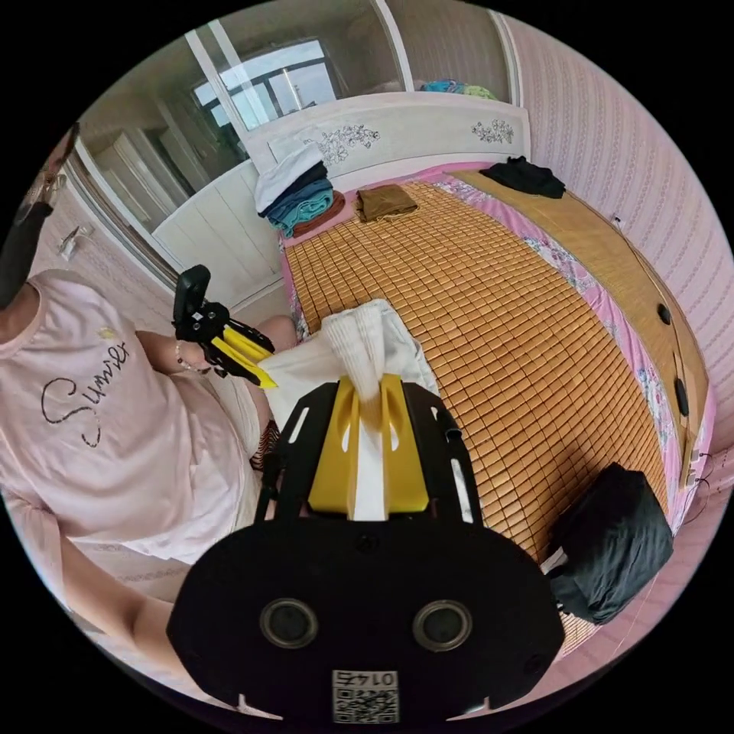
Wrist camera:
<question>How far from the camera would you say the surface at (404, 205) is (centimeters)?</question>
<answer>69.9 cm.</answer>
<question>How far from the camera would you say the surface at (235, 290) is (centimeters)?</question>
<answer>143.7 cm.</answer>
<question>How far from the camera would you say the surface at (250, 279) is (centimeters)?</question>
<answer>140.6 cm.</answer>
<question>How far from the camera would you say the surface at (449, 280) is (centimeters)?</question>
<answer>56.1 cm.</answer>
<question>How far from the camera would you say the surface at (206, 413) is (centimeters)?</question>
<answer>33.9 cm.</answer>
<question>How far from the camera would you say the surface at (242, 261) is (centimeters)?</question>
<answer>124.4 cm.</answer>
